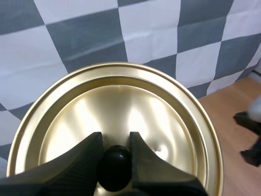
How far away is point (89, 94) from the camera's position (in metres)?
0.15

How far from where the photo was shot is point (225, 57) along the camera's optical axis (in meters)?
0.54

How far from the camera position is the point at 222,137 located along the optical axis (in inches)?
20.85

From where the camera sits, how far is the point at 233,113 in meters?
0.59

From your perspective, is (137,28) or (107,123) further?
(137,28)

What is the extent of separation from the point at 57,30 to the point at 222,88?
655 mm

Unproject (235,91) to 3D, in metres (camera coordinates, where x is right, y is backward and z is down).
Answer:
(0.431, -0.663, -0.025)

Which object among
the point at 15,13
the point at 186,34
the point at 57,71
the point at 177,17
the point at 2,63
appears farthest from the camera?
the point at 186,34

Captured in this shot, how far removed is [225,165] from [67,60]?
1.735 ft

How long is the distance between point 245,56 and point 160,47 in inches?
13.98

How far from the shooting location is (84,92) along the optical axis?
150 millimetres

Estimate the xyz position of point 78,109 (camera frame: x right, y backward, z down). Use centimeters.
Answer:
(-5.0, -14.7, 1.1)

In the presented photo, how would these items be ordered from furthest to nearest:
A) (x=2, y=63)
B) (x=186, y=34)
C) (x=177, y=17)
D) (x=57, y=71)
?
(x=186, y=34) > (x=177, y=17) > (x=57, y=71) > (x=2, y=63)

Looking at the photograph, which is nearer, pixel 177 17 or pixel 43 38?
pixel 43 38

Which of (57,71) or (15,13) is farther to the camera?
(57,71)

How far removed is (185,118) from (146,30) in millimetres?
327

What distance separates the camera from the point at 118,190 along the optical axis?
107 mm

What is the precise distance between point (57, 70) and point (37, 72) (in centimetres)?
4.3

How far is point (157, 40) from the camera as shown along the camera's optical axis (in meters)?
0.44

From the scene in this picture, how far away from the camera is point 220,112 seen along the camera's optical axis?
0.60m

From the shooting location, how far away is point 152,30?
41.3 centimetres

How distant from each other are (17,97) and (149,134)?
363 mm

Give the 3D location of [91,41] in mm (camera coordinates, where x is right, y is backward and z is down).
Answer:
(-98, -369, -130)
